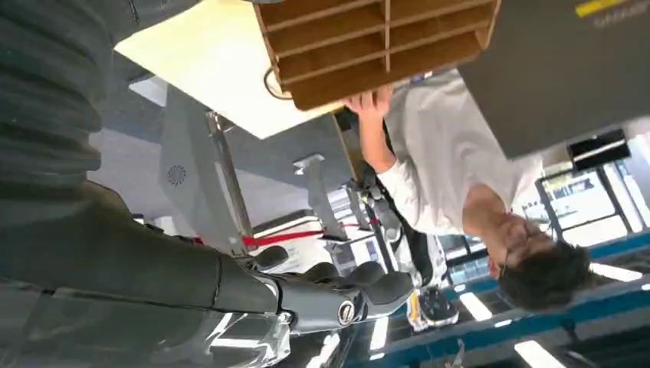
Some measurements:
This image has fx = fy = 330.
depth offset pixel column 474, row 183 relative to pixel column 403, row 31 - 0.63 metres
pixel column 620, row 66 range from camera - 0.35 metres
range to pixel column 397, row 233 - 1.86 metres
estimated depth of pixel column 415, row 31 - 0.30 metres
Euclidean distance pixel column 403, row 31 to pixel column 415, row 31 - 0.01 metres
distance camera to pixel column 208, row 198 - 1.41 metres
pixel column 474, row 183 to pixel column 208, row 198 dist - 1.04 metres
